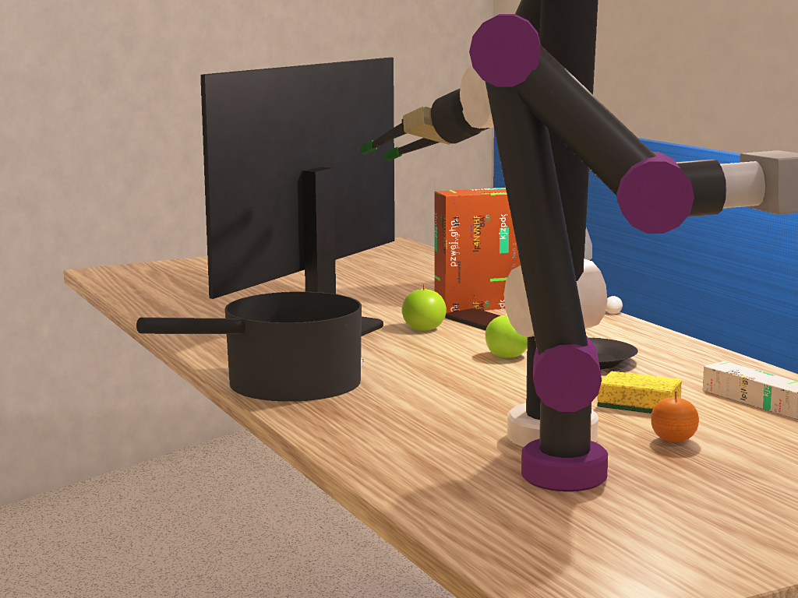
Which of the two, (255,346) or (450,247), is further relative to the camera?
(450,247)

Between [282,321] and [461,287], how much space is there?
448 mm

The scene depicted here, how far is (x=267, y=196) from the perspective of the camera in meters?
2.103

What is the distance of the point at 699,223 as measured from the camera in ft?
8.415

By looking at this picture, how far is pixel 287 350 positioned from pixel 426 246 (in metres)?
1.187

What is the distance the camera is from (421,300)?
7.360 ft

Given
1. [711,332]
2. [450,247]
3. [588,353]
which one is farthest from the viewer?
[711,332]

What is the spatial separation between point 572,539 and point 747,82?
3616 mm

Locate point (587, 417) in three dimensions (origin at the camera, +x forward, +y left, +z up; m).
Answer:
(1.556, -0.219, -0.138)

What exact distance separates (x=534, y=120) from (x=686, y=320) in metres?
1.250

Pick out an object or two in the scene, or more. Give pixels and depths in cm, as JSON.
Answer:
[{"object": "monitor", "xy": [296, 172], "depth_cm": 216.4}, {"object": "sponge", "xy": [636, 391], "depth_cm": 183.0}]

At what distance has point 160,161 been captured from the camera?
168.91 inches

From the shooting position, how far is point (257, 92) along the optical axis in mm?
2050

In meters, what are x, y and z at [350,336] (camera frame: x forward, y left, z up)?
(1.917, 0.070, -0.054)

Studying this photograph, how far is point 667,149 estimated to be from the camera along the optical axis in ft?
8.619

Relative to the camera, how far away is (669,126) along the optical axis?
4.963 metres

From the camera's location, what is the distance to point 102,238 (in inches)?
164.15

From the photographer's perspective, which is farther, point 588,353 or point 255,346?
point 255,346
